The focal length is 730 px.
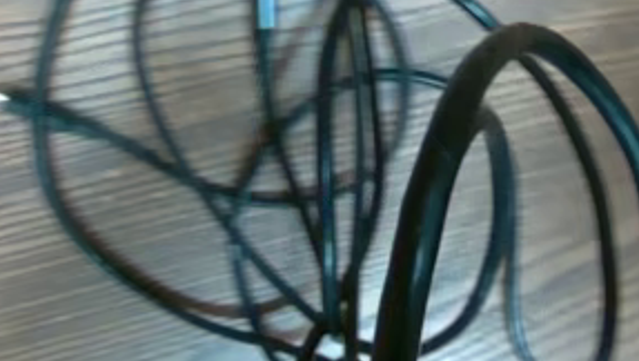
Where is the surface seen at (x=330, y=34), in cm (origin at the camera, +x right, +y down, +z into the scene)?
(0.5, -5.8, 28.8)

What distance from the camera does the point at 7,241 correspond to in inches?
11.56

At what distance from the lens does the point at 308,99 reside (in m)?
0.293

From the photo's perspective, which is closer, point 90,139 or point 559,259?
point 90,139

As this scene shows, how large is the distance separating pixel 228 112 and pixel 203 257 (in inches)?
2.36

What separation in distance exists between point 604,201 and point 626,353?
76mm

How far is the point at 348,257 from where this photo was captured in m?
0.307

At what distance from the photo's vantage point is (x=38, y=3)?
27.6cm

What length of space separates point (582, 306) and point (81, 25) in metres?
0.243

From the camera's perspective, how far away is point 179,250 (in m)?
0.301

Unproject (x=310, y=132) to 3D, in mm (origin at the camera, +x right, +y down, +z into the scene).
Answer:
(-3, -20, 295)

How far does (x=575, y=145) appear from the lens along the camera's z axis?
1.008 ft

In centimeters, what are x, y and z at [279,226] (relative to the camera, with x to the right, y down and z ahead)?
(-1.5, 1.8, 30.3)

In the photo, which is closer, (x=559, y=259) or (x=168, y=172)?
(x=168, y=172)

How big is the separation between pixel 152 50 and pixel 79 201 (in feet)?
0.215

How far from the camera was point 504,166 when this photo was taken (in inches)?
12.05

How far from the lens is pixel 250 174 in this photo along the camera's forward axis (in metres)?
0.297

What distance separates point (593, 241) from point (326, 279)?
0.398 feet

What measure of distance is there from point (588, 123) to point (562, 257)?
0.061m

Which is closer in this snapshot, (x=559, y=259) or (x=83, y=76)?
(x=83, y=76)

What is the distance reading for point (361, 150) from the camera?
0.981 ft
